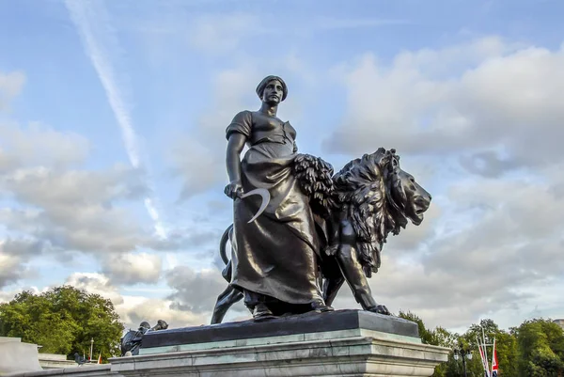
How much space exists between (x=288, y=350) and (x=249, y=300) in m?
1.31

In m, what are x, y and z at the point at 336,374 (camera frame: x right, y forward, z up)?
(0.52, 5.96, -1.78)

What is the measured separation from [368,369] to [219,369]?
169 centimetres

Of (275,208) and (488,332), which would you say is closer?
(275,208)

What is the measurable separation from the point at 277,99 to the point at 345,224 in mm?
1965

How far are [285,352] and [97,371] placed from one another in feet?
15.8

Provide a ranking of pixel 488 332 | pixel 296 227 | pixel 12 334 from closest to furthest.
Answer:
pixel 296 227 → pixel 12 334 → pixel 488 332

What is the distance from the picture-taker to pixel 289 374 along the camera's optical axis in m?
6.21

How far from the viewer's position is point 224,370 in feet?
21.7

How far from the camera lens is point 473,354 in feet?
196

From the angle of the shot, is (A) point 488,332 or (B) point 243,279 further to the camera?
(A) point 488,332

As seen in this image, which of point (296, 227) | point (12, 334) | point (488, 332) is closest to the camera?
point (296, 227)

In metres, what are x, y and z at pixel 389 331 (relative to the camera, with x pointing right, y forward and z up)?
(1.15, 6.66, -1.52)

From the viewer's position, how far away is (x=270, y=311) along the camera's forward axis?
720 centimetres

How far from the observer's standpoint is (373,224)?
25.5 feet

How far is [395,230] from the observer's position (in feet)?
27.4

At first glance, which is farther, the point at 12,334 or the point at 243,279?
the point at 12,334

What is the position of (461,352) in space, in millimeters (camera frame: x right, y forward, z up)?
(11399, 39812, -10412)

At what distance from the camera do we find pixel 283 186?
297 inches

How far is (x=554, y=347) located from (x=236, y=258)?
66.1 metres

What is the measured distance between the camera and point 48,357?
16.0 meters

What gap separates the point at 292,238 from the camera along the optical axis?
288 inches

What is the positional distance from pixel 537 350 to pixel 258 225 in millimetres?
61043
